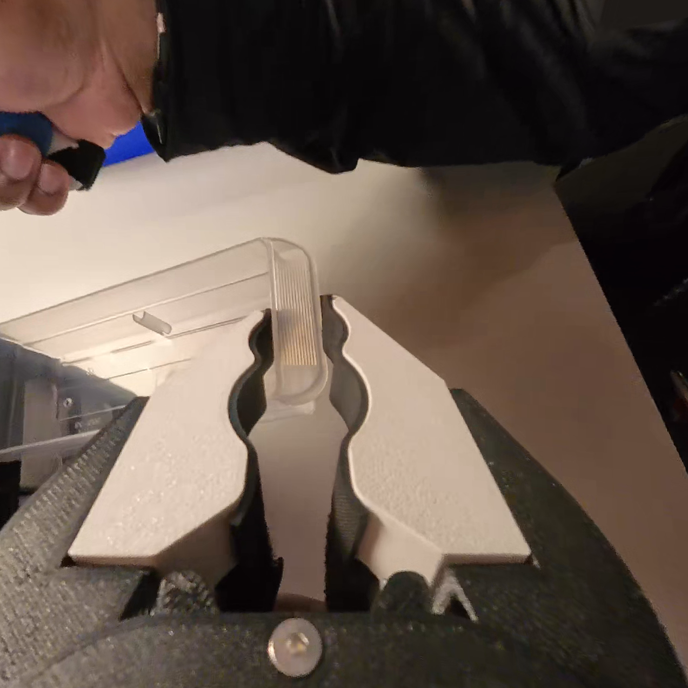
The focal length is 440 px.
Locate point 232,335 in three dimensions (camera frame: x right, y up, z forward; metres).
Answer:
(-0.031, 0.002, 0.112)

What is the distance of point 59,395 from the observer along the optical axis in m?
0.193

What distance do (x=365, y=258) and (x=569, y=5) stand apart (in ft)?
0.589

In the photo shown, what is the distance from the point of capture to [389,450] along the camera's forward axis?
82mm

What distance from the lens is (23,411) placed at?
0.579ft

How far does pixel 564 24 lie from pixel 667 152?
0.221 m

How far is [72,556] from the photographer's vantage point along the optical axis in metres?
0.059

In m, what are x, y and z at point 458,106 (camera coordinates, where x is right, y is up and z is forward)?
(0.063, 0.137, 0.266)

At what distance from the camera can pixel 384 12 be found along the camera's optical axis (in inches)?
8.89

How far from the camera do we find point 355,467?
78 mm

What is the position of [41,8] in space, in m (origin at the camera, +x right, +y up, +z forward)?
(-0.108, 0.118, 0.145)

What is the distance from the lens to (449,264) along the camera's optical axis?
333 mm

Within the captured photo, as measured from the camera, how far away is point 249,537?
26.1cm

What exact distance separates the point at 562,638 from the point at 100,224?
1.417 ft

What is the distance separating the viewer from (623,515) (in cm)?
26.7
